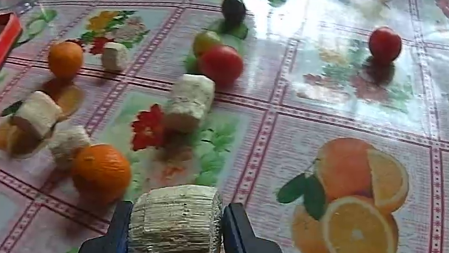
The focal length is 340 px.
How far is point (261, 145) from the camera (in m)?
0.21
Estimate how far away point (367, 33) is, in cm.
27.5
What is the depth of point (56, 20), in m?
0.39
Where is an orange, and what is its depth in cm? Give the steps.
Position in the image: (100, 168)
Edges: (74, 158), (128, 184)
Span in pixels = √((128 - 74)² + (184 - 158)²) = 60 px
Real span ≈ 3.6 cm
Depth = focal length · real span / span in pixels = 340 · 3.6 / 60 = 20.4 cm
